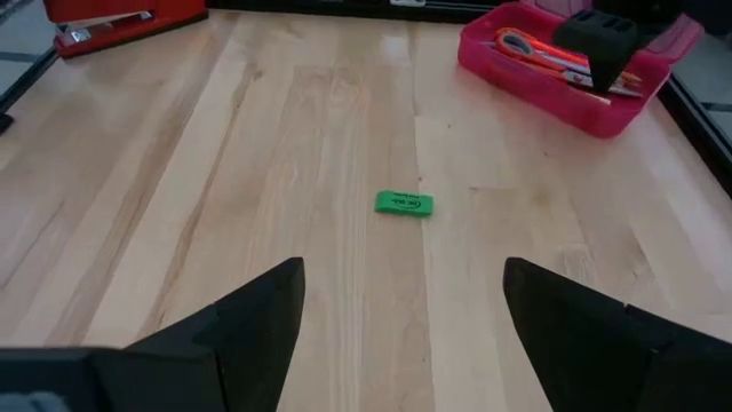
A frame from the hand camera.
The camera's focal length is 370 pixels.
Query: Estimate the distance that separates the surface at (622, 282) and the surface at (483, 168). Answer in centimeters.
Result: 14.8 cm
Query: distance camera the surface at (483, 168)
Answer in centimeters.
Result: 35.8 cm
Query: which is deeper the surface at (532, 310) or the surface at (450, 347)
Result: the surface at (450, 347)
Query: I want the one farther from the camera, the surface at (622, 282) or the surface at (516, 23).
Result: the surface at (516, 23)
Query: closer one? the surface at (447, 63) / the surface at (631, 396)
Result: the surface at (631, 396)
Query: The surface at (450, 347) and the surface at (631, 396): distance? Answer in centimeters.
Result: 20.3 cm
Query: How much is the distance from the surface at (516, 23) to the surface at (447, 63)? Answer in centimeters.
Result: 12.5 cm
